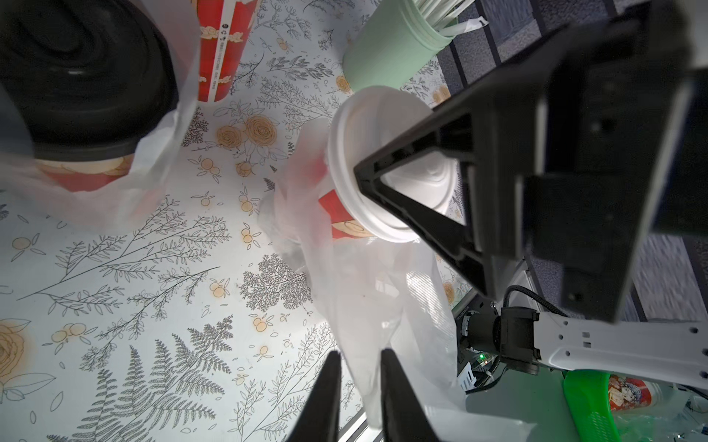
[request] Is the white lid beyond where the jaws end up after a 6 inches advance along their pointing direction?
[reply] no
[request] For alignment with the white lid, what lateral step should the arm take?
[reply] Should be 0.5 inches to the right.
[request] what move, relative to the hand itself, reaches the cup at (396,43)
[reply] Approximately 2.1 inches to the right, 5.4 inches up and 13.5 inches forward.
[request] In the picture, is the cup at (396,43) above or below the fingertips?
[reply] The cup at (396,43) appears above the fingertips in the picture.
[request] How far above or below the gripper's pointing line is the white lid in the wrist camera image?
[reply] 3.0 inches up in the wrist view.
